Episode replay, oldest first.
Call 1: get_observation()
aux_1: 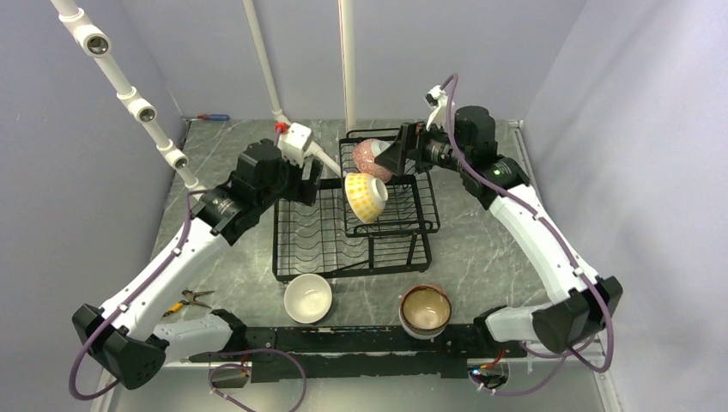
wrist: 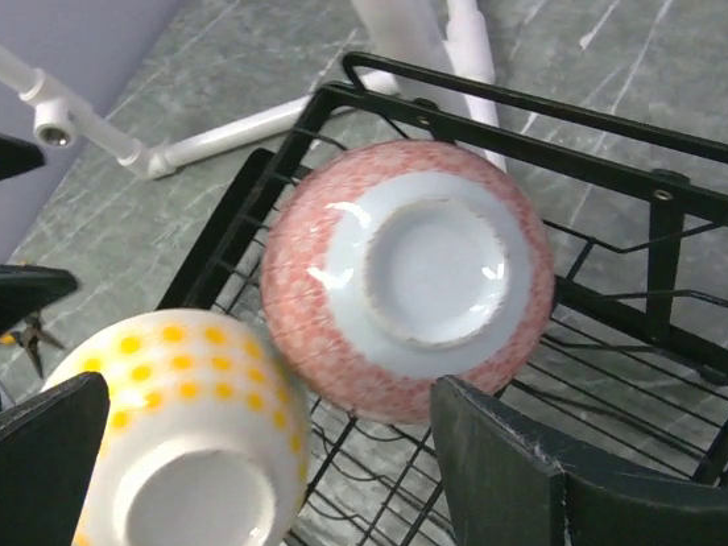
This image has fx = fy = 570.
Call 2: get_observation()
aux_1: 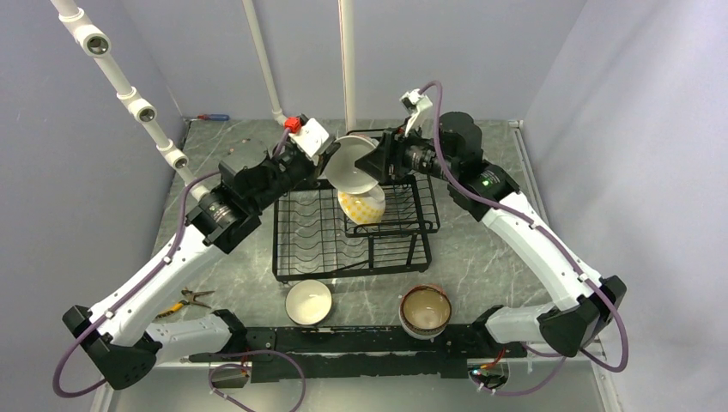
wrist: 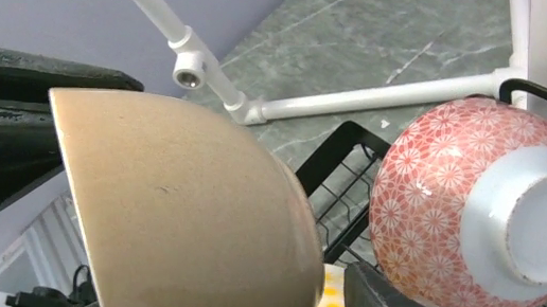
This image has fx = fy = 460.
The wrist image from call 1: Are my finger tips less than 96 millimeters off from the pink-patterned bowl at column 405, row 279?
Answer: yes
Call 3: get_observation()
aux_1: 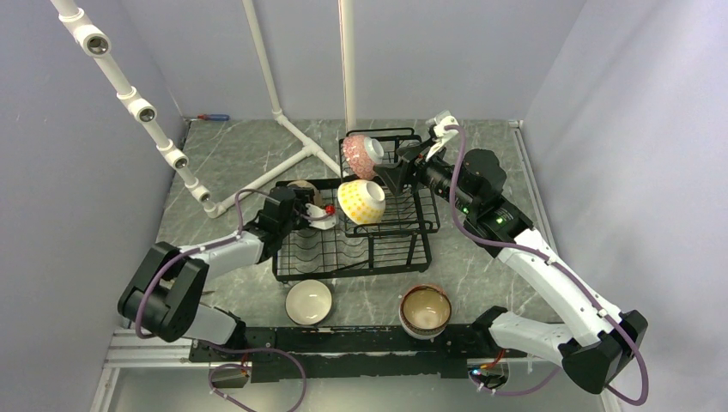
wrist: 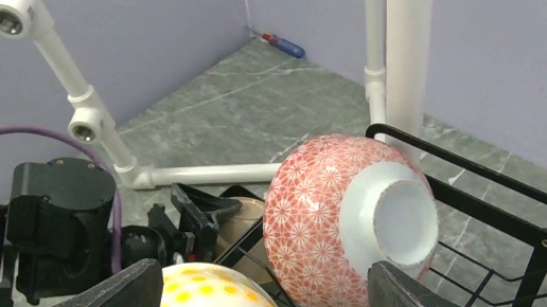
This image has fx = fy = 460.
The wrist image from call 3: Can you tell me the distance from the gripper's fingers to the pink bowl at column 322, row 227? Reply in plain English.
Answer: The pink bowl at column 322, row 227 lies roughly 97 millimeters from the fingertips.
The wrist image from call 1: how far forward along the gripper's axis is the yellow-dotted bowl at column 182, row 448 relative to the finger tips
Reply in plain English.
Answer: The gripper's remaining advance to be level with the yellow-dotted bowl at column 182, row 448 is 5 millimeters.
